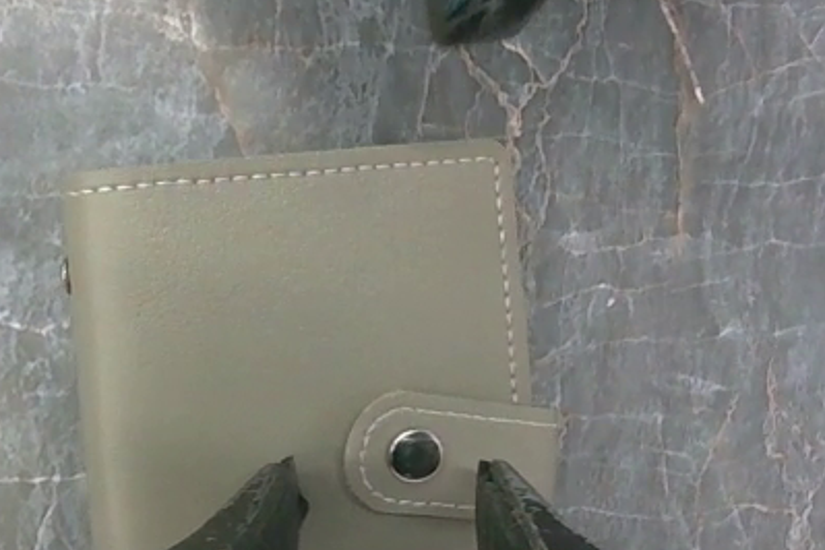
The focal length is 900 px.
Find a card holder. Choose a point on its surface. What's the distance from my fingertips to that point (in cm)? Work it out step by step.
Where the fingertips would meet: at (385, 478), depth ≈ 15.0 cm
Card holder: at (298, 302), depth ≈ 15.0 cm
Forward = object depth − fingertip depth = 15.0 − 15.0 = 0.0 cm
Right of the fingertips ≈ -1.5 cm
Down from the fingertips ≈ -2.9 cm
Distance = √(forward² + right² + down²) = √(0.0² + (-1.5)² + (-2.9)²) = 3.3 cm
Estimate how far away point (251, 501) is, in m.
0.120
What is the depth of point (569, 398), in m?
0.184
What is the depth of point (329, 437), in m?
0.154
